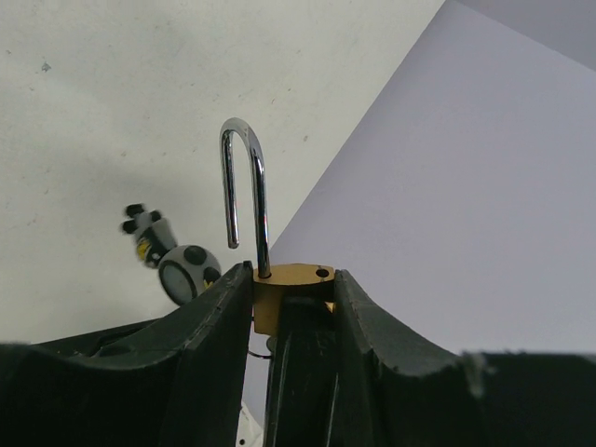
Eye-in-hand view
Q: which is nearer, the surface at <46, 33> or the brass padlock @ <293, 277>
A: the brass padlock @ <293, 277>
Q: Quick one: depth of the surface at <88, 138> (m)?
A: approx. 0.275 metres
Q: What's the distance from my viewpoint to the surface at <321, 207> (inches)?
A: approx. 31.8 inches
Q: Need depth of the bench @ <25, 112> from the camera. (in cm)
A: approx. 22.9 centimetres
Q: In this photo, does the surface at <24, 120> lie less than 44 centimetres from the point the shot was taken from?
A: yes
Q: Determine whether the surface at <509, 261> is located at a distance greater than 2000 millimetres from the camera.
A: no
